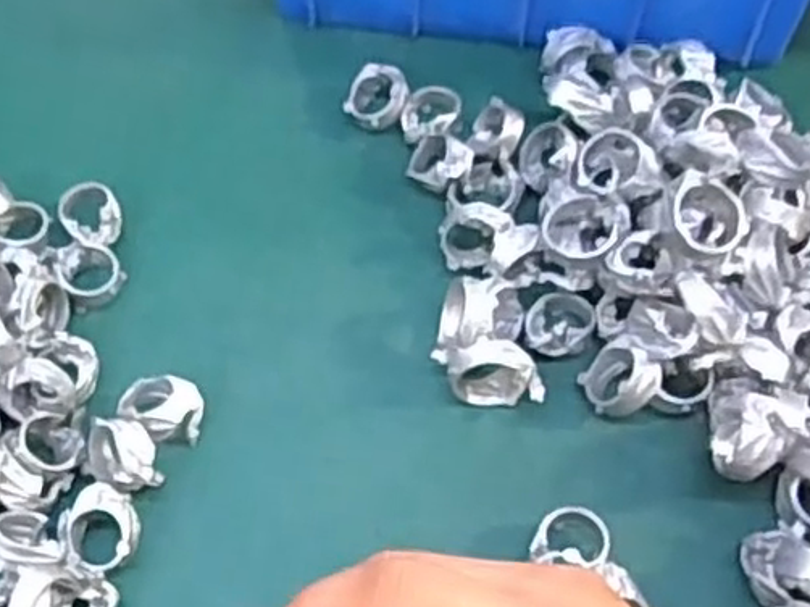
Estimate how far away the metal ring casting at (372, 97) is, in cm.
44.0
